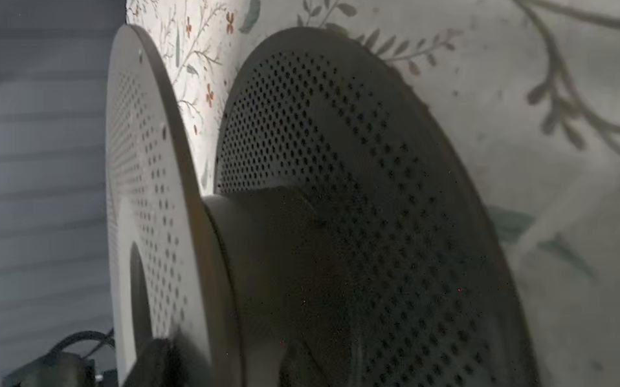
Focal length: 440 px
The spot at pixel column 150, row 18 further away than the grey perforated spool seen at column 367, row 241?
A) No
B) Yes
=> B) Yes
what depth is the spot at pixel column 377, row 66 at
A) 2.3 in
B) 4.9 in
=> B) 4.9 in
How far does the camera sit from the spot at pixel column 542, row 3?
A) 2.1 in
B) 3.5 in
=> B) 3.5 in
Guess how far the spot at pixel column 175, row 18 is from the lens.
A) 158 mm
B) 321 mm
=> B) 321 mm
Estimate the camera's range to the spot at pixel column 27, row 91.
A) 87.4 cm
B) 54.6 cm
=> B) 54.6 cm
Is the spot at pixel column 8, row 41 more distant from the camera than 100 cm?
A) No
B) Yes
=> A) No
